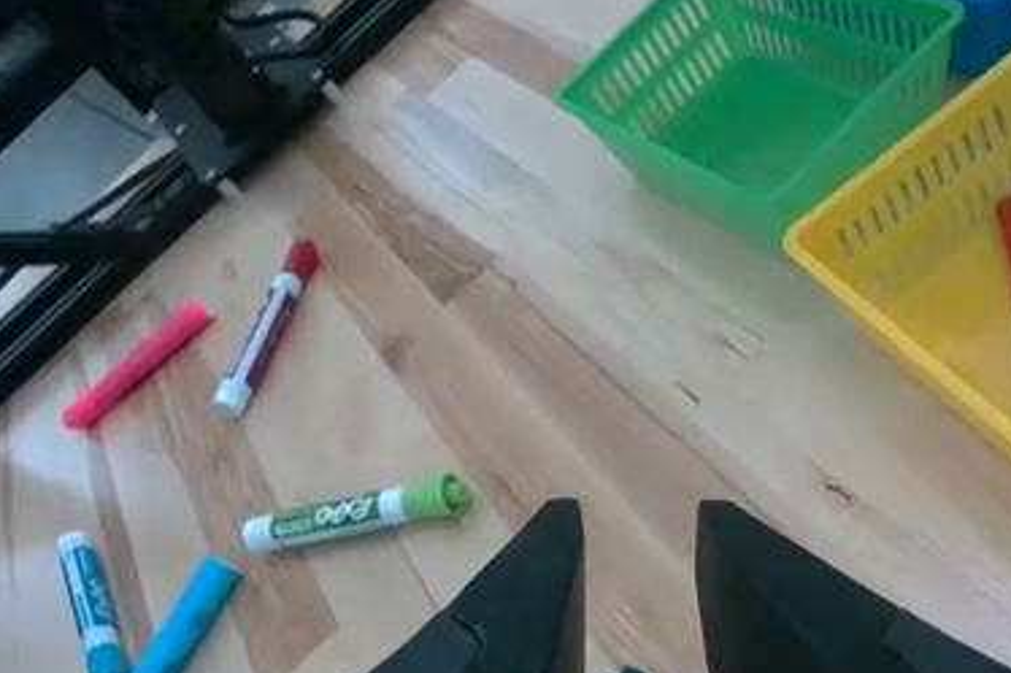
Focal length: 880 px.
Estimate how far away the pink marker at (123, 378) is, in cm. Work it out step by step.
Actual span ≈ 11.9 cm
Edges: (70, 426), (205, 305)
Span in the image = √((205 − 70)² + (426 − 305)²) = 181 px
Distance from the camera = focal length × actual span ÷ span in the image = 880 × 11.9 ÷ 181 = 57.9 cm
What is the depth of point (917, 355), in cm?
26.0
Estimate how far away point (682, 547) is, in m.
0.330
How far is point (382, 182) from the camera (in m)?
0.572
